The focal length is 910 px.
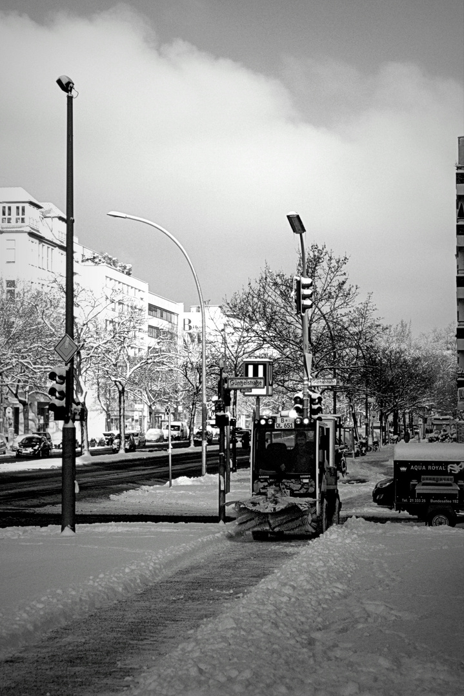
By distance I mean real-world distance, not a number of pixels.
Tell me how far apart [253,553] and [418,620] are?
6.34 meters

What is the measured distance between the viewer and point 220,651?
23.8 feet

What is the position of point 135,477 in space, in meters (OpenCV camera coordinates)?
(-4.13, 5.52, 38.97)

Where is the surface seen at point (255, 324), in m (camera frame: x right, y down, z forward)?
(1.07, -1.06, 40.94)

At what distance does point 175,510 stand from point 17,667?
17.0 meters

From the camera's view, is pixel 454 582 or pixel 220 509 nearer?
pixel 454 582

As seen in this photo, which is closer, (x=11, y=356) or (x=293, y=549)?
(x=293, y=549)

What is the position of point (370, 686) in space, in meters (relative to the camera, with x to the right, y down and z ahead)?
(0.95, 2.33, 6.27)

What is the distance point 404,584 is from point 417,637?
2924mm

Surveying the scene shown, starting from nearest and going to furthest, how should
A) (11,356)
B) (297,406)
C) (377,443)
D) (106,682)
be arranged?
1. (106,682)
2. (297,406)
3. (11,356)
4. (377,443)

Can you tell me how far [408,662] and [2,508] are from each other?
18.3 m

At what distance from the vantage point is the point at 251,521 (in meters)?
16.5

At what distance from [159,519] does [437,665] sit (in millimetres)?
14852

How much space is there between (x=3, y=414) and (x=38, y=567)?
66.0 metres

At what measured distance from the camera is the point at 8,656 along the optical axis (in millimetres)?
7438

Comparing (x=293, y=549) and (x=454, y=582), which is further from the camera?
(x=293, y=549)

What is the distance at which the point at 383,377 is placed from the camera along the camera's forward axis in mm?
63125

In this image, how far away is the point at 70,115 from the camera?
16625 mm

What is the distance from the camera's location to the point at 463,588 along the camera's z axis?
10.4m

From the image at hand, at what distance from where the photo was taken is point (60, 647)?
25.6ft

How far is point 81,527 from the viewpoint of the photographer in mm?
17219

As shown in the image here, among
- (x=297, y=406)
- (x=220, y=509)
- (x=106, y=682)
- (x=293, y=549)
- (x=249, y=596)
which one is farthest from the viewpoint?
(x=297, y=406)

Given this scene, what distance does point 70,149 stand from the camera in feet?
54.3
